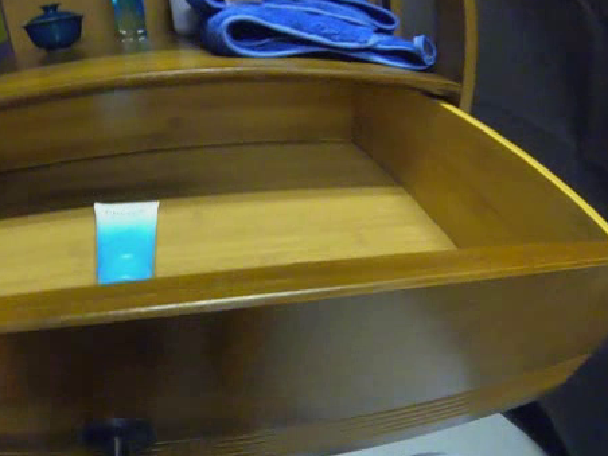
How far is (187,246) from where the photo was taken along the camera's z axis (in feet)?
0.973

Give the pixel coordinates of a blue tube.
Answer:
[124,240]

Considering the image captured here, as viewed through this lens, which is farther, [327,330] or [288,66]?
[288,66]

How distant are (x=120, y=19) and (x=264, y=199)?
31.1 centimetres

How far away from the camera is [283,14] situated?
304 millimetres

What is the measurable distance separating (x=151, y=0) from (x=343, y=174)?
14.75 inches

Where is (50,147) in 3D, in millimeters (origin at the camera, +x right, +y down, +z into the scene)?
(-237, -102, 378)

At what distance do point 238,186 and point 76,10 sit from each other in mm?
427

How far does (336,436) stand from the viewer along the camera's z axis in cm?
17.6

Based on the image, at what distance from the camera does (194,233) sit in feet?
1.021

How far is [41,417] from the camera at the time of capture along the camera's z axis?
0.116m

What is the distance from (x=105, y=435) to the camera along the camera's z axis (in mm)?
126

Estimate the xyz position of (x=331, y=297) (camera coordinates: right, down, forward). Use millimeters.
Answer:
(8, 21, 118)

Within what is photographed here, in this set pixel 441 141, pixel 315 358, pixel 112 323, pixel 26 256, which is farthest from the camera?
pixel 441 141

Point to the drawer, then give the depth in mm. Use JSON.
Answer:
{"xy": [141, 332], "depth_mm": 104}

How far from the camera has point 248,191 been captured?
1.224 feet

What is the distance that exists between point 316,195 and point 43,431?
0.303 m

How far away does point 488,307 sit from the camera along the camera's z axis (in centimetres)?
15.1

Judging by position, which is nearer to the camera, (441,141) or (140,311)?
(140,311)
